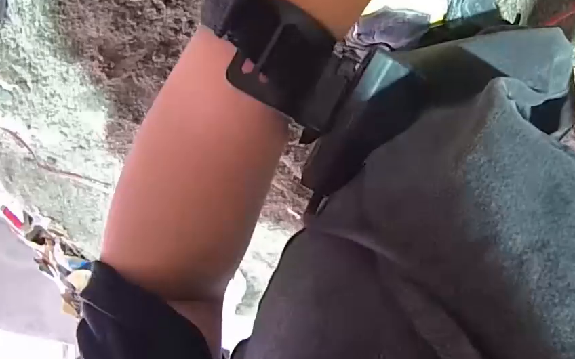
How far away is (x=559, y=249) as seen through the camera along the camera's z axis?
0.308 feet

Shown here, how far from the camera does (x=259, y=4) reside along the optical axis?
0.137 m

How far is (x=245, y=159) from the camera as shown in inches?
6.50

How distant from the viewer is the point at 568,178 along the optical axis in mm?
112

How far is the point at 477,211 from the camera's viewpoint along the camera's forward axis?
0.104 meters

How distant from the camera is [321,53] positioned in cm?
15.5

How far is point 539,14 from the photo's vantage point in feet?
0.990

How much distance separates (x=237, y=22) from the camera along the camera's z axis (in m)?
0.141

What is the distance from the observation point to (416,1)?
0.247 metres
